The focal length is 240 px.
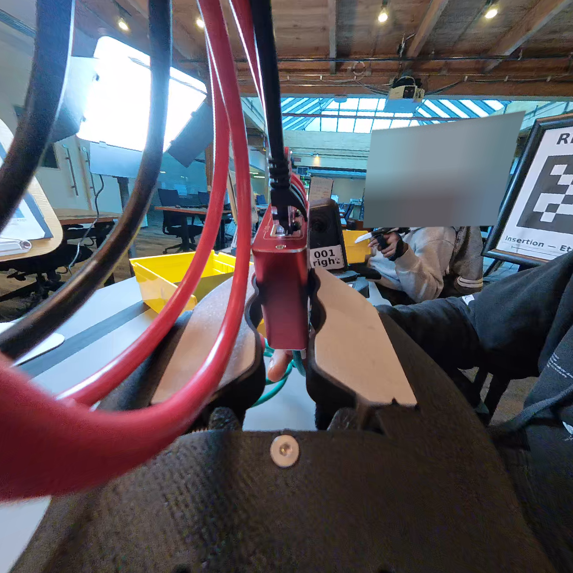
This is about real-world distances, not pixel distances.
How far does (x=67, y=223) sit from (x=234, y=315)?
2.035 metres

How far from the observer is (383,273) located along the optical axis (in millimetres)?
956

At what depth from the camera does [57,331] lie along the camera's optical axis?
1.401 feet

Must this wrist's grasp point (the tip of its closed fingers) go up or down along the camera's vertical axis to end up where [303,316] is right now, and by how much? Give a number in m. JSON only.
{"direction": "down", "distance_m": 0.024}

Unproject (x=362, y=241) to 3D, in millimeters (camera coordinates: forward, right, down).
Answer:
(937, 295, -175)

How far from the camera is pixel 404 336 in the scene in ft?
0.274

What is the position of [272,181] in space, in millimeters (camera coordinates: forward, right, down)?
(95, -5, -42)

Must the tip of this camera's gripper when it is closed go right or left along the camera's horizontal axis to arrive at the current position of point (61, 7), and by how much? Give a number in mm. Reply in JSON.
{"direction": "left", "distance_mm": 50}

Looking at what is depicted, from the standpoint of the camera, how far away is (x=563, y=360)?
249mm

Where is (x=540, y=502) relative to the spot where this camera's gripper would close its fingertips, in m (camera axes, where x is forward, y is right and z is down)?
(0.061, 0.217, 0.194)

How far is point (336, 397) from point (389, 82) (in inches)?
221.90

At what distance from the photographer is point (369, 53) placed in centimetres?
394.7

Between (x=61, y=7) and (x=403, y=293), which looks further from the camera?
(x=403, y=293)

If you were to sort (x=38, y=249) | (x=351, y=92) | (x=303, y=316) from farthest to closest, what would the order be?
1. (x=351, y=92)
2. (x=38, y=249)
3. (x=303, y=316)

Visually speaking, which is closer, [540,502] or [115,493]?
[115,493]

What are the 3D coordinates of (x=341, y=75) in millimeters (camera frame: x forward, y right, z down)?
(4306, 981, -3777)

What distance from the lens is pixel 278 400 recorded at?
318 mm

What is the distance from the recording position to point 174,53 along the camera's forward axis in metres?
4.118

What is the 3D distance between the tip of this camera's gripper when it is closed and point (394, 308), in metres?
0.300

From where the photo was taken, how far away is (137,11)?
3.343 m

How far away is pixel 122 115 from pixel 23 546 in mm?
716

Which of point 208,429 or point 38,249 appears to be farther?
point 38,249

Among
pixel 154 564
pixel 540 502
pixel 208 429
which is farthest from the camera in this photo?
pixel 540 502

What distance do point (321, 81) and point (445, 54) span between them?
6.441ft

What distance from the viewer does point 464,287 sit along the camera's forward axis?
2.791 ft

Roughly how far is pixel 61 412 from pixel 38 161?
0.061 metres

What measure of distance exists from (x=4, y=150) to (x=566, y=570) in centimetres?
77.8
